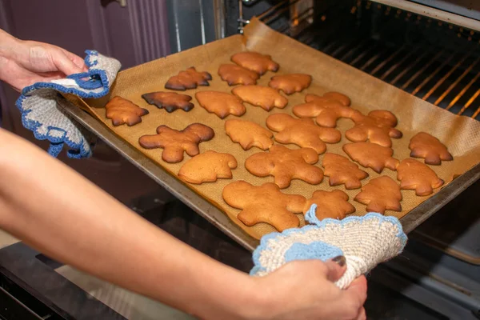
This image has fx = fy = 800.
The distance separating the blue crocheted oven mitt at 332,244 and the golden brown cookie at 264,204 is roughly 165 mm.
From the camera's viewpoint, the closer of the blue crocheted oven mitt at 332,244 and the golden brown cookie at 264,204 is the blue crocheted oven mitt.
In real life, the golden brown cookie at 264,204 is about 93 mm long.
